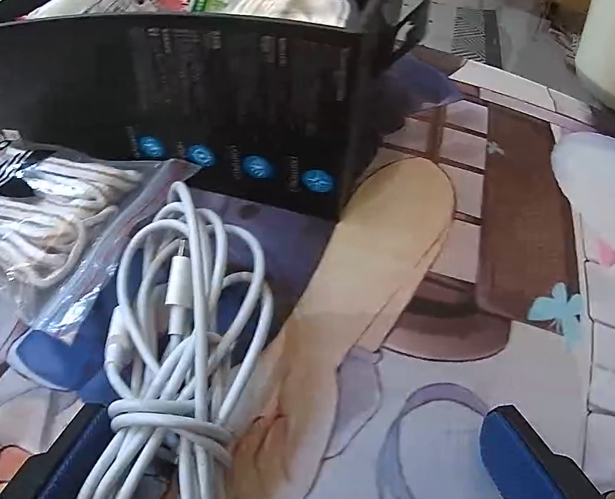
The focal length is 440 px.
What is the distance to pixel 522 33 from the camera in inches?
12.19

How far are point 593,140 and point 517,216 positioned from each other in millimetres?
103

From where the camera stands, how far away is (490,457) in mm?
101

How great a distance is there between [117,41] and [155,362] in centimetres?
10.1

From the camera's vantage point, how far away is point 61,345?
0.125 metres

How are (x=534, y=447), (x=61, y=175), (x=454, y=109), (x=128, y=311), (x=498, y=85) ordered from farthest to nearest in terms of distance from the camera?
(x=498, y=85) > (x=454, y=109) > (x=61, y=175) > (x=128, y=311) > (x=534, y=447)

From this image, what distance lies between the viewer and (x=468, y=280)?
0.147 metres

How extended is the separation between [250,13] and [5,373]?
0.163m

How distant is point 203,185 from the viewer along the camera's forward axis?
16.6 cm

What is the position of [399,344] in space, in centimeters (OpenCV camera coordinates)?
(2.8, 2.9, 13.1)

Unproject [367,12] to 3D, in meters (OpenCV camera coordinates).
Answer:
(0.017, -0.067, 0.110)

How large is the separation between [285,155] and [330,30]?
48mm

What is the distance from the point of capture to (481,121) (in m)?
0.208

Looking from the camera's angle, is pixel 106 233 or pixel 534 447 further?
pixel 106 233

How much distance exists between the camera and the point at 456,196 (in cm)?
17.2

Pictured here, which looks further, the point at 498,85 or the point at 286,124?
the point at 498,85

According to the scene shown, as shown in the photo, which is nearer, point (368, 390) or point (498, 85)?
point (368, 390)

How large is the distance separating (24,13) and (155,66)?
0.379ft

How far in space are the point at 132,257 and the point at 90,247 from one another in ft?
0.051

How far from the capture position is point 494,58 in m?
0.265

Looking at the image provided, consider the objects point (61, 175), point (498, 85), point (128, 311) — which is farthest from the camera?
point (498, 85)

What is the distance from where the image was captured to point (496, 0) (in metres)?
0.334

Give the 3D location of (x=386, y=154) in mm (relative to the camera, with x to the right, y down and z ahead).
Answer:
(34, -42, 186)
